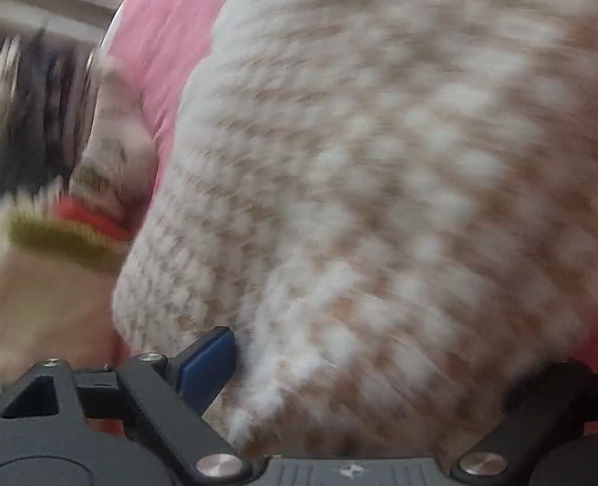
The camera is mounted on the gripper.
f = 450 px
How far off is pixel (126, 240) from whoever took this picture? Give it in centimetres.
roughly 45.4 cm

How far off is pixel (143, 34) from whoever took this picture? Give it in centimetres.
roughly 55.4 cm

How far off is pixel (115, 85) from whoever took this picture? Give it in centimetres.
roughly 50.5 cm

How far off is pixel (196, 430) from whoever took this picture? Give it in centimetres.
roughly 7.0 cm

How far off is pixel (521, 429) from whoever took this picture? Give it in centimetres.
roughly 6.4 cm

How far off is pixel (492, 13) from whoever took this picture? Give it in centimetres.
roughly 8.5 cm

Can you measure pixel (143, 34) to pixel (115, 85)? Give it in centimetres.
roughly 10.5 cm

